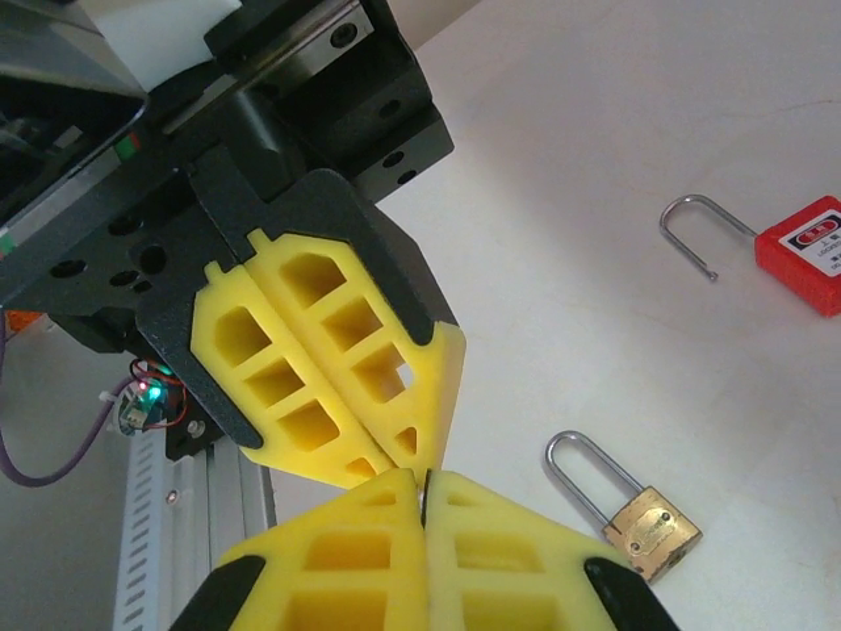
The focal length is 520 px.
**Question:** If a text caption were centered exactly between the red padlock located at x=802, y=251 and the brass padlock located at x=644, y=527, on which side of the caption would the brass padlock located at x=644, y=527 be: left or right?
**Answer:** Left.

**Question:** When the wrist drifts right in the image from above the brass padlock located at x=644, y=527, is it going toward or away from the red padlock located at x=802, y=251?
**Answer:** Toward.

